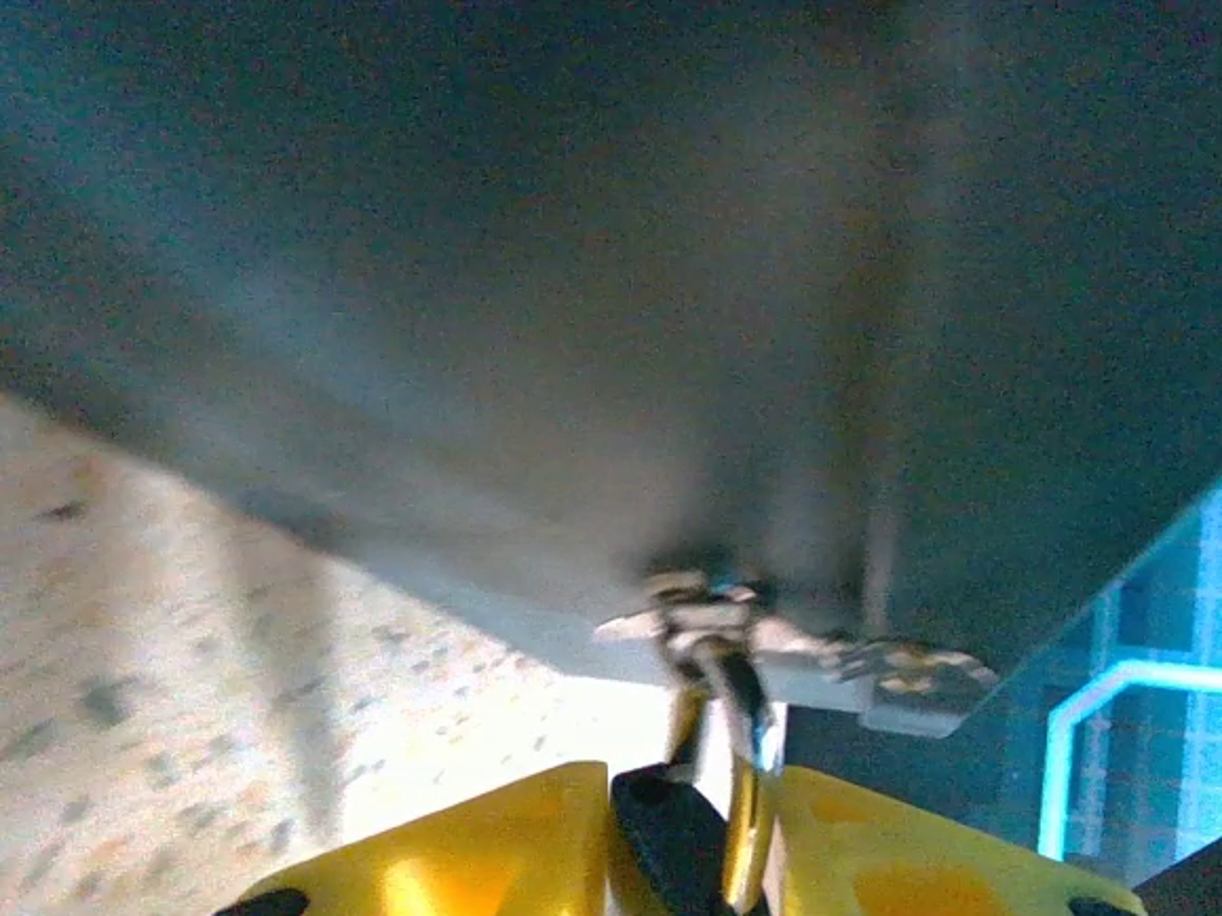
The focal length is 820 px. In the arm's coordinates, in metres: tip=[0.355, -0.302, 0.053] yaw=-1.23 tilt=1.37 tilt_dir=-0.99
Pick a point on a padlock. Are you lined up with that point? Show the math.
Padlock: pixel (676, 855)
Spot straight below the gripper: (683, 806)
Offset right in the picture: about -0.006 m
Offset up in the picture: about -0.002 m
Picture right, in the arm's axes = (cos(yaw), sin(yaw)) = (cos(-1.23), sin(-1.23)) = (0.334, -0.942)
Picture up, in the arm's axes = (-sin(yaw), cos(yaw)) = (0.942, 0.334)
Move = offset right * picture right + offset up * picture up = -0.006 * (0.334, -0.942) + (-0.002) * (0.942, 0.334) = (-0.004, 0.005) m
Target = tip + move = (0.355, -0.302) + (-0.004, 0.005) = (0.351, -0.297) m
Length of the move = sqrt((-0.004)^2 + 0.005^2) = 0.006 m
Lined up (within 0.02 m)? 0.006 < 0.02, so yes
